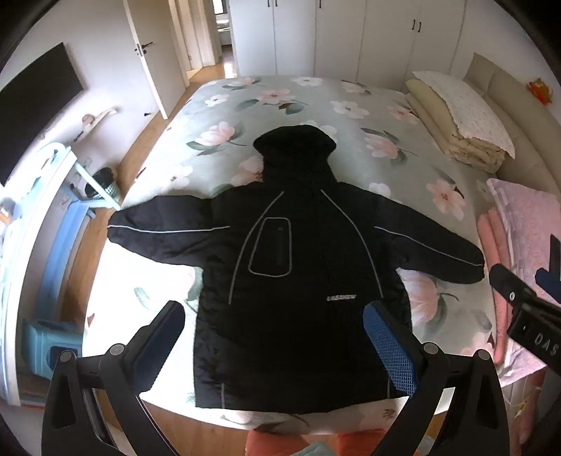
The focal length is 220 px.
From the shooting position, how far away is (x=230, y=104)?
92.2cm

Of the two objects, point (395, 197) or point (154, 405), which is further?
point (395, 197)

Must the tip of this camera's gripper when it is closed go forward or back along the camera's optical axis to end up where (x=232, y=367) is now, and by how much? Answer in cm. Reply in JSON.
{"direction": "forward", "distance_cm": 28.5}

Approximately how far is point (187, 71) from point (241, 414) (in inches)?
158.31

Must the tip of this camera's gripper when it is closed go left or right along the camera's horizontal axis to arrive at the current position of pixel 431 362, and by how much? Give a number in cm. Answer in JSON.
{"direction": "right", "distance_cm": 6.0}

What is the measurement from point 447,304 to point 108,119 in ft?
8.22

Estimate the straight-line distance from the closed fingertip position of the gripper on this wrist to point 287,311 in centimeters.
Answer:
36.9

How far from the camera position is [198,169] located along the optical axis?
70.4 centimetres

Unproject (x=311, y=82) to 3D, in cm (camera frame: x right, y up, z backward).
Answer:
(20.9, 94.1, -102.4)

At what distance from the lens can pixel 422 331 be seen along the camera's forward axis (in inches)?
17.30

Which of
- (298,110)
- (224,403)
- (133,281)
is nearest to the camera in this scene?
(224,403)

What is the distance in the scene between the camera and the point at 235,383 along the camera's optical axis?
398 mm

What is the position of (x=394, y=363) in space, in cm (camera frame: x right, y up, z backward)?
(5.1, -5.3, -7.2)

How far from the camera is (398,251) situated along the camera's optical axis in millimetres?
537

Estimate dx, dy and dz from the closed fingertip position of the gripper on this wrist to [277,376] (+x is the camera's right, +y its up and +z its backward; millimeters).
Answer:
(2, -260, -276)

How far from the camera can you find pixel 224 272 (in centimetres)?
52.0

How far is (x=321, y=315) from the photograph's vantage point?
470 millimetres

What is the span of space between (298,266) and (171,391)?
46.1 centimetres

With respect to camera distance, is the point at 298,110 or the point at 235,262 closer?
the point at 235,262

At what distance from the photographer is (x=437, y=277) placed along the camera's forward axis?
19.76 inches

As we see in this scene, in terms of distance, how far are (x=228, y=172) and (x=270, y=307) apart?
17.95 inches

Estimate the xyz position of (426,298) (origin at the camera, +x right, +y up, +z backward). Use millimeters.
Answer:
(414, -159, -479)

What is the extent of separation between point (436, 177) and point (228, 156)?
0.82 meters

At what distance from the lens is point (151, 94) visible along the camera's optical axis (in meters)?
1.73

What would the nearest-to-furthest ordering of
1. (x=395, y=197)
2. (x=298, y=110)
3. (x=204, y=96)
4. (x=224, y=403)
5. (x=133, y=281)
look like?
(x=224, y=403)
(x=133, y=281)
(x=395, y=197)
(x=298, y=110)
(x=204, y=96)

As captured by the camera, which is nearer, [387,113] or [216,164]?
[216,164]

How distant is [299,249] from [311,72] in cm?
185.3
